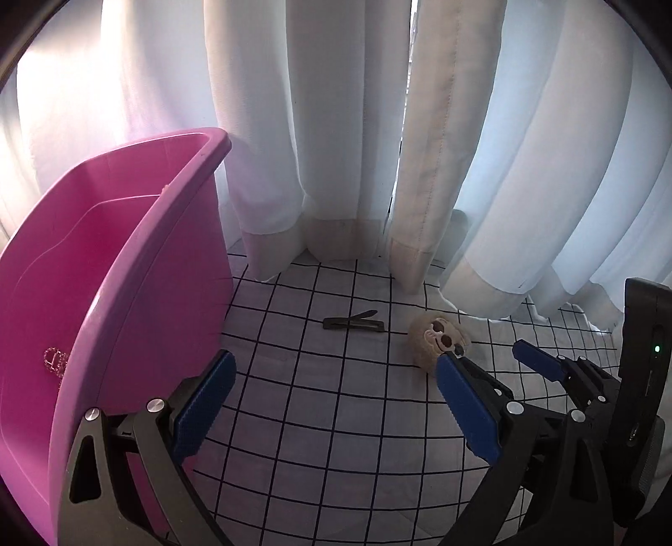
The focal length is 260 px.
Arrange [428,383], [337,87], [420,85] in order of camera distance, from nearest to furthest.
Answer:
1. [420,85]
2. [337,87]
3. [428,383]

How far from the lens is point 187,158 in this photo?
18.7 centimetres

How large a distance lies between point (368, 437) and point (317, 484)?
68mm

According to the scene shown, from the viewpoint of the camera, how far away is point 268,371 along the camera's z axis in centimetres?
24.5

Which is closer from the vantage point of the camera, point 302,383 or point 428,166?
point 428,166

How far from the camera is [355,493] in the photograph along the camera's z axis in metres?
0.176

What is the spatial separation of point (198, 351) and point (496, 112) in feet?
1.183

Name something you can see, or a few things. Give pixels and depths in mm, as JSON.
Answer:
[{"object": "charm", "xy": [437, 340], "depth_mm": 237}, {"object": "pink tub", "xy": [125, 273], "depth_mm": 81}, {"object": "clip", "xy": [353, 324], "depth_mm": 284}]

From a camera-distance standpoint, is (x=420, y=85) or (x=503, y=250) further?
(x=503, y=250)

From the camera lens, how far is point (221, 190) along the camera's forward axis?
26.9 cm

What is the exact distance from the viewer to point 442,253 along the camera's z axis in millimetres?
348

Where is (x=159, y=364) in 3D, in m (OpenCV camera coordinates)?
(-0.110, 0.052, 0.127)

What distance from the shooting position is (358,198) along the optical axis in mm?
265

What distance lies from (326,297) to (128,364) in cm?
23.4

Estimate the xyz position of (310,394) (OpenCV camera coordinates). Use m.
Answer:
(-0.025, 0.111, 0.235)

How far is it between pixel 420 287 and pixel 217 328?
24.1 centimetres

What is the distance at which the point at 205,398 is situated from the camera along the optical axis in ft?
0.246

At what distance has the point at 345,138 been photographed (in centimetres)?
21.0
